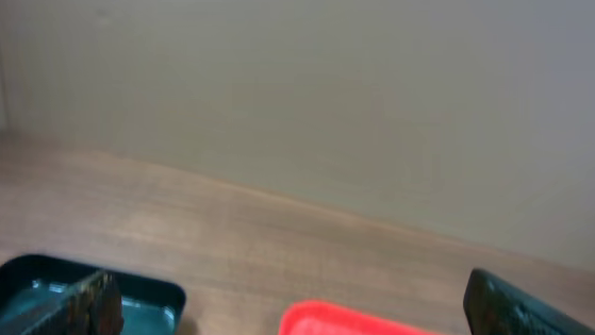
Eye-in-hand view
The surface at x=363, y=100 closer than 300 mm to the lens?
No.

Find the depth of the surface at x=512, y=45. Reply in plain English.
Close to 496 mm.

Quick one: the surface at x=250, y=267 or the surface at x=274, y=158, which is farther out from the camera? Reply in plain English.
My answer is the surface at x=274, y=158.

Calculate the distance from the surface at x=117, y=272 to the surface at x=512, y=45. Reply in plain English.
Estimated: 591 mm.

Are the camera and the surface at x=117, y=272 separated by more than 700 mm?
No.

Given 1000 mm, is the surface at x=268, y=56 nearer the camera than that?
Yes.

